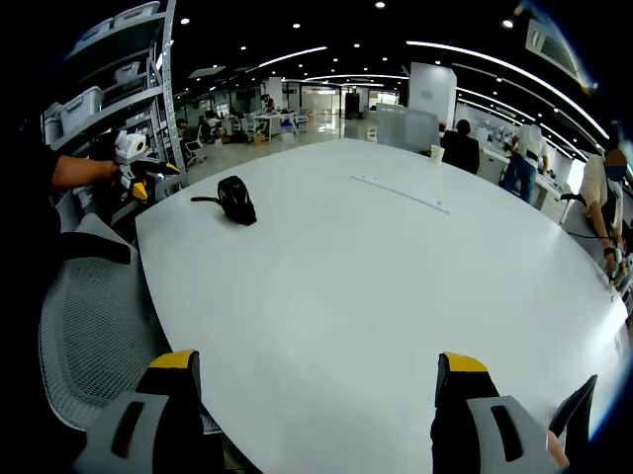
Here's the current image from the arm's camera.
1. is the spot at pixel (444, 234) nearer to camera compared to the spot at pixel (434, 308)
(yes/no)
no
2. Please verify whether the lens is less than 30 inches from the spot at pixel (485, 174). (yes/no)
no
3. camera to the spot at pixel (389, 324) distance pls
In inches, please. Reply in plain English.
Close to 9.1 inches.
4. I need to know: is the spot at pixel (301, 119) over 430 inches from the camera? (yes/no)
no
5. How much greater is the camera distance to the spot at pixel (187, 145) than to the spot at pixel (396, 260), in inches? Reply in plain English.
The spot at pixel (187, 145) sits 129.1 inches further back.
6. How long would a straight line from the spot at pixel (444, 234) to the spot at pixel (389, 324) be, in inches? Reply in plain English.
Straight line: 9.7 inches.
